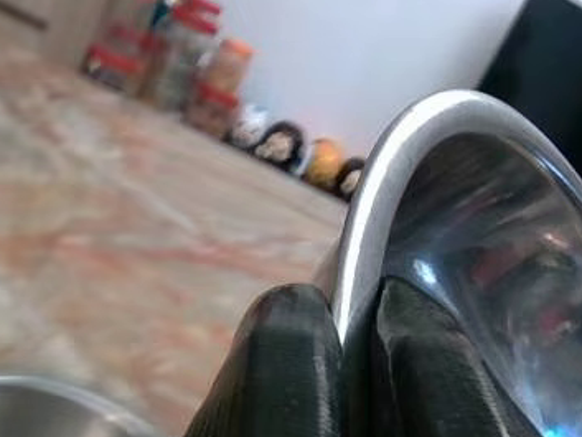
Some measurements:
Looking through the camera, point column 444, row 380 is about 7 cm away.
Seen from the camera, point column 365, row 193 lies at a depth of 10 cm.
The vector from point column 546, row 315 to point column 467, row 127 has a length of 8 cm.
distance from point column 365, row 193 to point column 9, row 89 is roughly 70 cm
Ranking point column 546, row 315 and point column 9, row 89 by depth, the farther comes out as point column 9, row 89.
